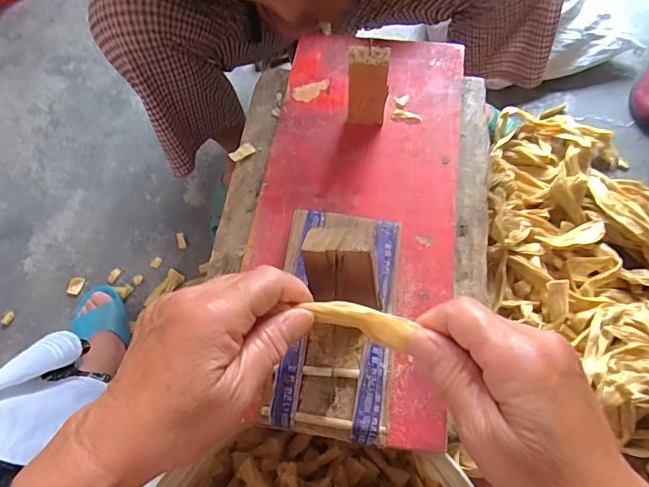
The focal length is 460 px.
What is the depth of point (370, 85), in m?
0.388
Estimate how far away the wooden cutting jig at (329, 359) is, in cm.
30.3
